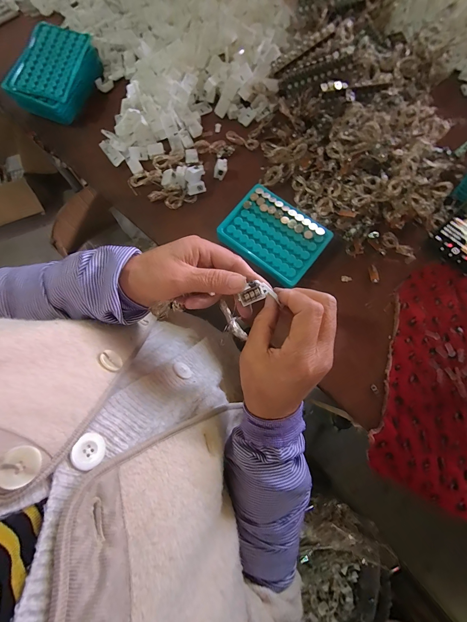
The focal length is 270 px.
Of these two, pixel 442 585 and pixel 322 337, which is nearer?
pixel 322 337

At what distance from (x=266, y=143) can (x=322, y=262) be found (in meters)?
0.225

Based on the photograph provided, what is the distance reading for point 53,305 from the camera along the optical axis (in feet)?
0.885

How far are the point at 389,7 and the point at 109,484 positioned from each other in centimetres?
73.9

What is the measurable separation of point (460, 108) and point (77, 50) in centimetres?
64.5

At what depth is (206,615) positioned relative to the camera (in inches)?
7.11

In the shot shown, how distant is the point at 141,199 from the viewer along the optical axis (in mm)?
423

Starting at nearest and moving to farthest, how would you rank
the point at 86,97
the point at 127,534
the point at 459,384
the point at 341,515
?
the point at 127,534 < the point at 459,384 < the point at 86,97 < the point at 341,515

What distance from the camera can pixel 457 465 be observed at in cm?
32.5

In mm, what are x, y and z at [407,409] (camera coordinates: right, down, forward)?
(220, 124, 336)

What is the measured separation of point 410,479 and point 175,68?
2.230 ft

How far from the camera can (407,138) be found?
0.372 m

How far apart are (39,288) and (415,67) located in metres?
0.613

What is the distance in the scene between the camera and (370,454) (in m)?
0.343

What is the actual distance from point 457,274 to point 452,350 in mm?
108

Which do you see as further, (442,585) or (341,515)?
(341,515)

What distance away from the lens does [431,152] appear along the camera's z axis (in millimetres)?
373

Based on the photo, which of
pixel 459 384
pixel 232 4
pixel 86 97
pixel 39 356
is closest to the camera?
pixel 39 356

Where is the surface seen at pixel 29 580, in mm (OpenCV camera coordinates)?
(-110, 145, 143)

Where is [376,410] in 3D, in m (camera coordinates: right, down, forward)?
(0.184, 0.128, 0.343)

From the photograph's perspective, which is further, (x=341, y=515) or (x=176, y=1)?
(x=341, y=515)

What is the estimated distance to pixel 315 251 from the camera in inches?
14.29

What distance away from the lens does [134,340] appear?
11.96 inches
